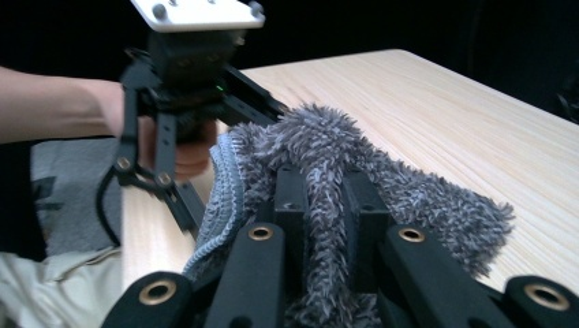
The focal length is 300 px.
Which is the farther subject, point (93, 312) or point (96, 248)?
point (96, 248)

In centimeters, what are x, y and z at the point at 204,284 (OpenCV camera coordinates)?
(-1.9, 2.7, 6.6)

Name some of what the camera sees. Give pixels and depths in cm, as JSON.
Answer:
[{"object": "cloth", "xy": [328, 157], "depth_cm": 9.1}]

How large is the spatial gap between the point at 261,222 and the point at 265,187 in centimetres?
1.4

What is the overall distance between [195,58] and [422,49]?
152.5cm

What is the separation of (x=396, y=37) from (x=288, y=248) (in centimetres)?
142.4

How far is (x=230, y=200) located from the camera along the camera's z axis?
0.286ft

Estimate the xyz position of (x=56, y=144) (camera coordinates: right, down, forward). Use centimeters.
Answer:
(-121.9, -10.4, 154.3)

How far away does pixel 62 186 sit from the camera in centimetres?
129.2

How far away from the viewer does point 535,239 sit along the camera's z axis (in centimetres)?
26.3

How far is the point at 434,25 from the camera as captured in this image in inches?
54.73

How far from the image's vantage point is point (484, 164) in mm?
350

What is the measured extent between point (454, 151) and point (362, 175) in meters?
0.338

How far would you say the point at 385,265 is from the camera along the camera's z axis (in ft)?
0.219

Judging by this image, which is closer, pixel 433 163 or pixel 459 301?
pixel 459 301

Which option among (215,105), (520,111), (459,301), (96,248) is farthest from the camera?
(96,248)

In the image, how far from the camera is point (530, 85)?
1343mm

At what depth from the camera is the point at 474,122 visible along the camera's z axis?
0.431 m
